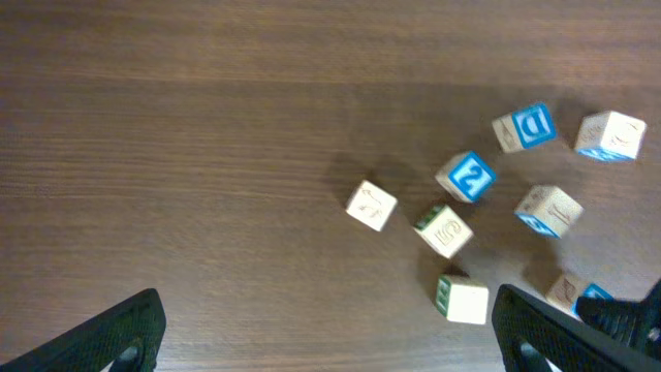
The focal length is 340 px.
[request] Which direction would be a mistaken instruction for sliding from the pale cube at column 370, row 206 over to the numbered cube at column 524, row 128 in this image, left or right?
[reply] Left.
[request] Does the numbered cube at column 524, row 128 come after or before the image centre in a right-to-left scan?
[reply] Before.
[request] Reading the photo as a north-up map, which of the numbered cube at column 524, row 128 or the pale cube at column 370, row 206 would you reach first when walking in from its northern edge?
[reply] The numbered cube.
